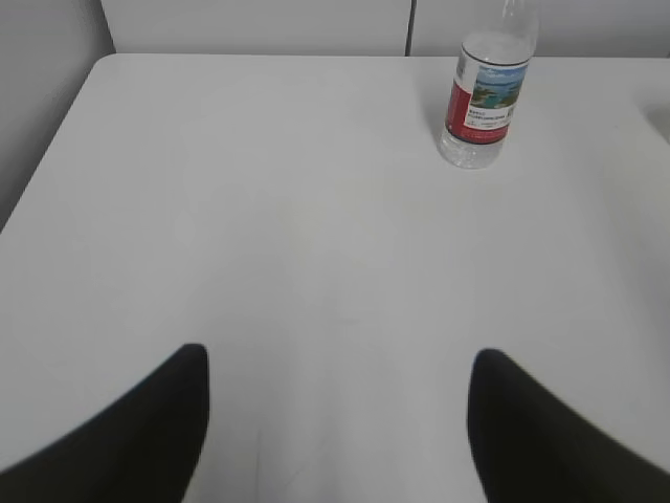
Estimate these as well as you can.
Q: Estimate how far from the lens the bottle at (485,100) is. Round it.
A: Approx. 20 inches
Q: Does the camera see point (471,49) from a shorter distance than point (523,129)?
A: Yep
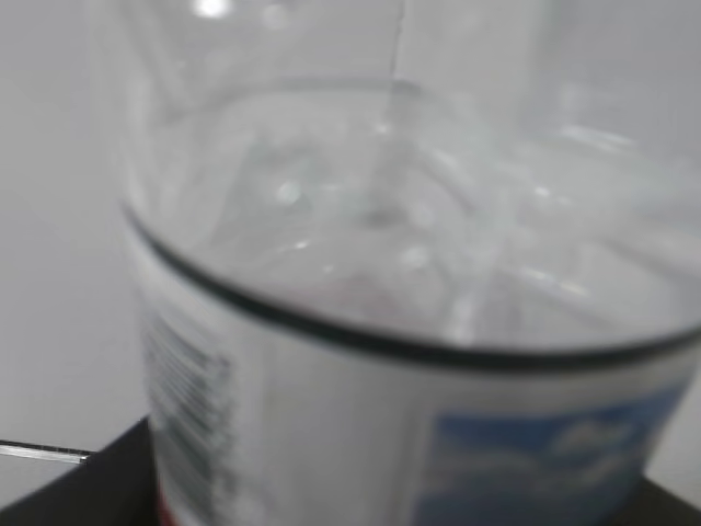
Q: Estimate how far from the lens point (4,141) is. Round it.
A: Approx. 10 inches
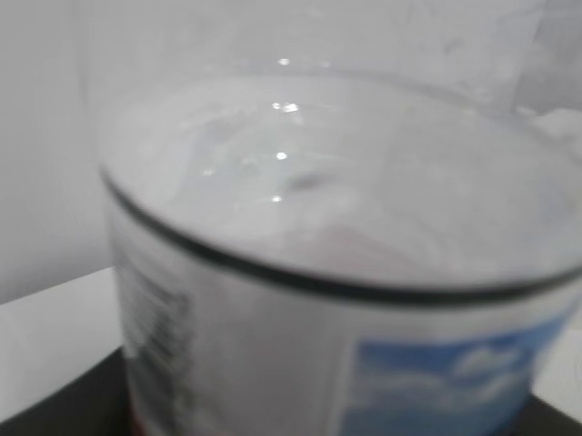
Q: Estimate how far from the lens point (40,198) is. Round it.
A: Approx. 11 inches
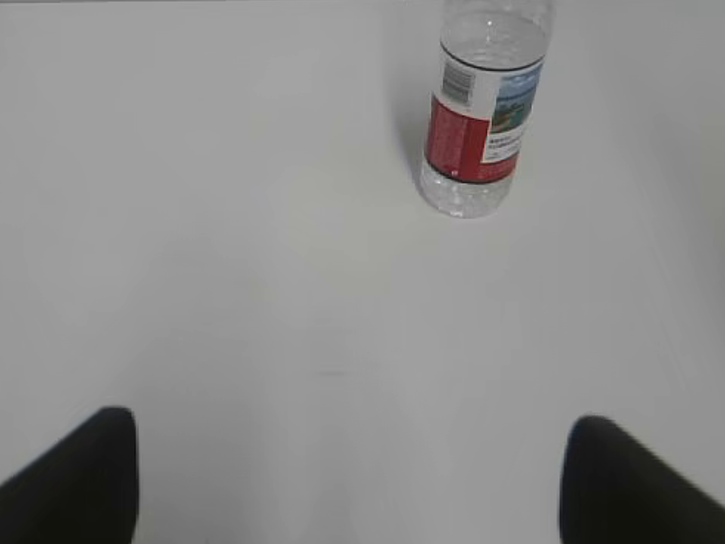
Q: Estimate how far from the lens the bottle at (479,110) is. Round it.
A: Approx. 17 inches
